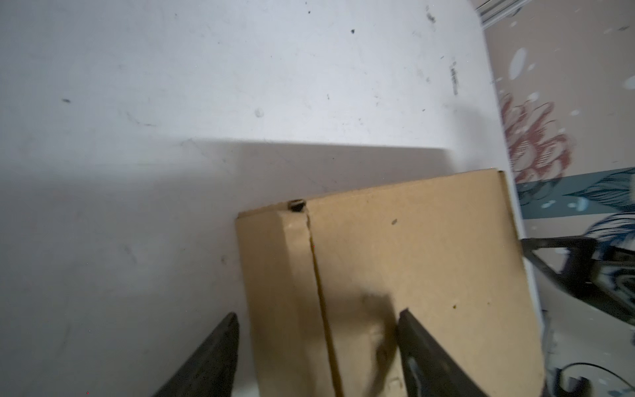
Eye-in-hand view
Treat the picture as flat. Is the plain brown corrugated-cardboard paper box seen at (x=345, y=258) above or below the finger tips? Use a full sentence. The plain brown corrugated-cardboard paper box seen at (x=345, y=258) appears above the finger tips in the picture.
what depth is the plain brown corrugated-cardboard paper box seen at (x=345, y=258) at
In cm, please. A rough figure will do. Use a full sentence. The z-distance from the camera to the plain brown corrugated-cardboard paper box seen at (x=345, y=258) is 9 cm.
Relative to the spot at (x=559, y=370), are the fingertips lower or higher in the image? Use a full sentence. In the image, the fingertips appear higher than the spot at (x=559, y=370).
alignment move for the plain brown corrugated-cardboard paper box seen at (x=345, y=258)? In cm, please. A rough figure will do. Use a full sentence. Aligning the claw with the plain brown corrugated-cardboard paper box seen at (x=345, y=258) in the gripper's own frame takes 1 cm to the right and 3 cm up.
